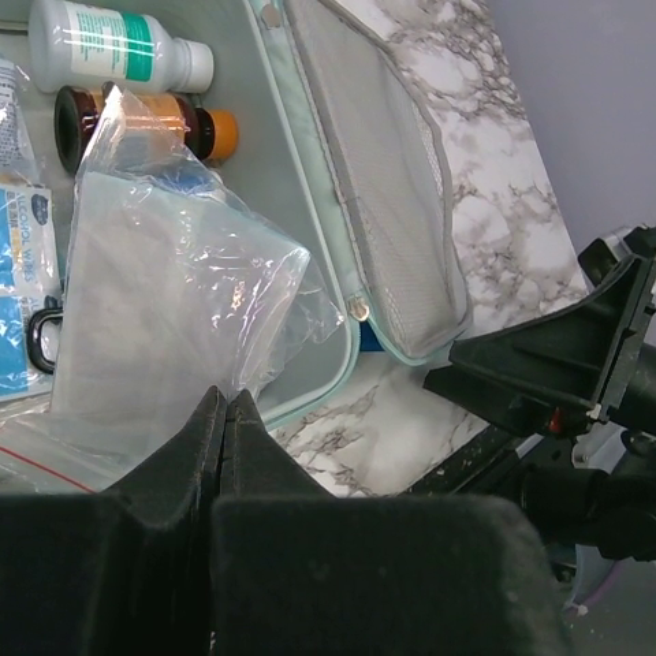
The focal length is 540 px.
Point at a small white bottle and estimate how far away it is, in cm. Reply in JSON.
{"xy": [85, 47], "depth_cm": 27.0}
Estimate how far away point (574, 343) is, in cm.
31.2
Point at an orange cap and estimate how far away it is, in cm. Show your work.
Location: (226, 144)
Edges: (223, 159), (224, 111)
Size in the image = sqrt((224 - 223)^2 + (159 - 111)^2) = 48 px
True size: about 2.7 cm
Depth = focal length * true size / size in the image = 540 * 2.7 / 48 = 30.4 cm
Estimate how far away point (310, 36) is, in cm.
31.2
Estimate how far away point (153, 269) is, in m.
0.16
